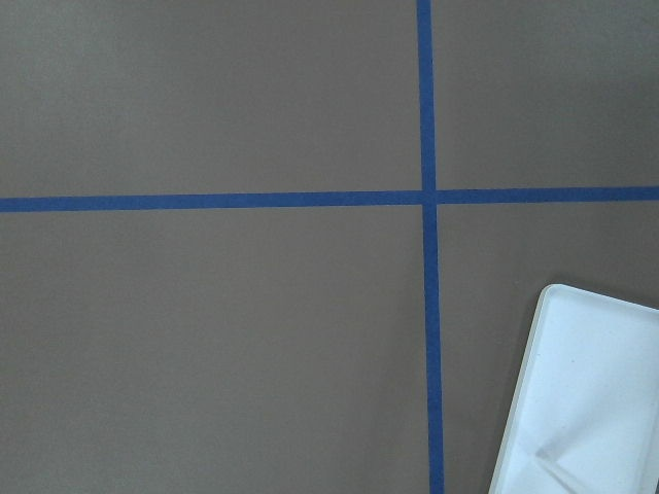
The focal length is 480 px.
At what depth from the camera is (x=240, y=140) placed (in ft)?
1.103

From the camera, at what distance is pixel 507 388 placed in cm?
33.0

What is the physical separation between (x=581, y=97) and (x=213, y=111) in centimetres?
25.9

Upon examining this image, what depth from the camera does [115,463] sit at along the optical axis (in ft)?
1.079

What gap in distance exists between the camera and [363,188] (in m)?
0.335

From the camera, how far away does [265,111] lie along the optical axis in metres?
0.337

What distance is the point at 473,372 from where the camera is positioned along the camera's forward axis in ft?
1.084

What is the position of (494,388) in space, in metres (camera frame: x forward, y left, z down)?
(0.330, -0.113, 0.096)

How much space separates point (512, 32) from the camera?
1.112ft

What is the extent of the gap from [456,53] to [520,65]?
46 mm

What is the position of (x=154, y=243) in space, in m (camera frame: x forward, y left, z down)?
(0.334, 0.122, -0.004)

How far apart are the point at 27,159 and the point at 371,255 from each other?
251 mm

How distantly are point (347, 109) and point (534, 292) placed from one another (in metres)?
0.183

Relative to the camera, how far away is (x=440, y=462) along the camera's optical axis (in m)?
0.328

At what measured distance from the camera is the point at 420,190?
33.5cm

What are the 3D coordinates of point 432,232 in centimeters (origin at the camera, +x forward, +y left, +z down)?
(33.4, -7.2, -1.2)

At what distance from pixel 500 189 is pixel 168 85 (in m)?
0.245
